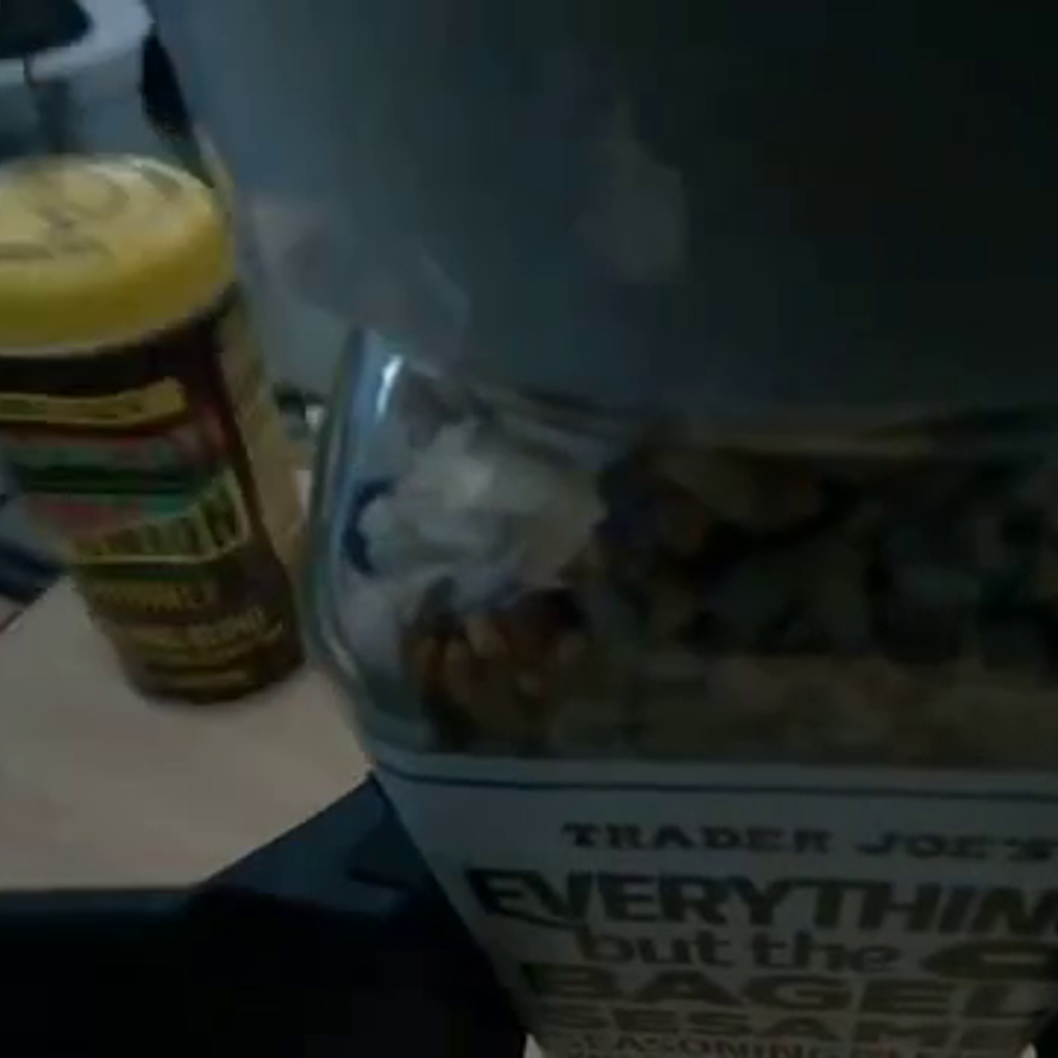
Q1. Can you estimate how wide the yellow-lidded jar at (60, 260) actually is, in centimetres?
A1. 4.4 centimetres

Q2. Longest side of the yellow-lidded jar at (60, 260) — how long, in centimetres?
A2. 10.8 centimetres

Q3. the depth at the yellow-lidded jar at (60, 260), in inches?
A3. 5.4 inches

